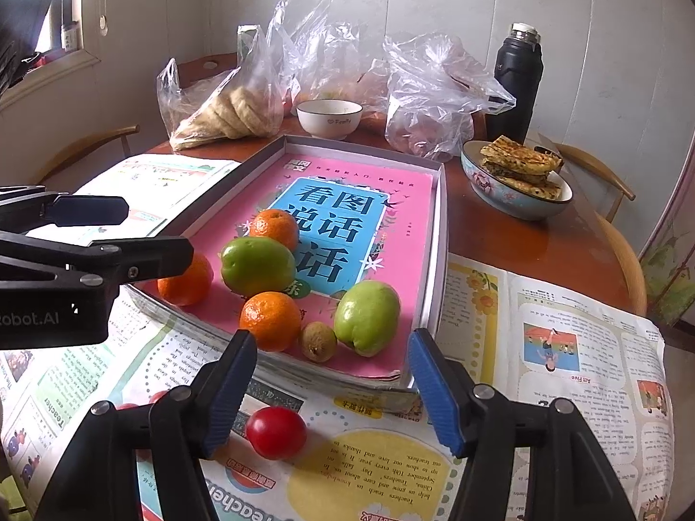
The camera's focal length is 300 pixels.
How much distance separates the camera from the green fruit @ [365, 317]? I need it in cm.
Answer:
around 16.1 centimeters
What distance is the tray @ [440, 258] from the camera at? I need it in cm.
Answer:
around 22.0 centimeters
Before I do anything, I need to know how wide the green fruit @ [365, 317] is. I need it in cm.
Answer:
around 3.8 centimeters
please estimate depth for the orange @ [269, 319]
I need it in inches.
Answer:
around 6.5 inches
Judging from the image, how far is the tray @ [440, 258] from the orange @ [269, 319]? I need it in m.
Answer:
around 0.137 meters
